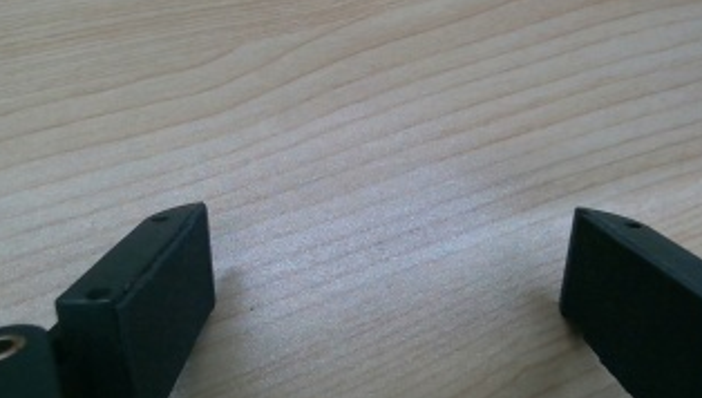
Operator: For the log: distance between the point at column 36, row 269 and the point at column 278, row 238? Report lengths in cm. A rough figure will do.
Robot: 6 cm
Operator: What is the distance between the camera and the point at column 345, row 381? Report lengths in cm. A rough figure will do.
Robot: 10 cm
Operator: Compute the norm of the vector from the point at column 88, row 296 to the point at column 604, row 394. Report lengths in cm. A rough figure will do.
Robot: 10 cm
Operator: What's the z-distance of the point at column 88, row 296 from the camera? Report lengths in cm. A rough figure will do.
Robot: 6 cm
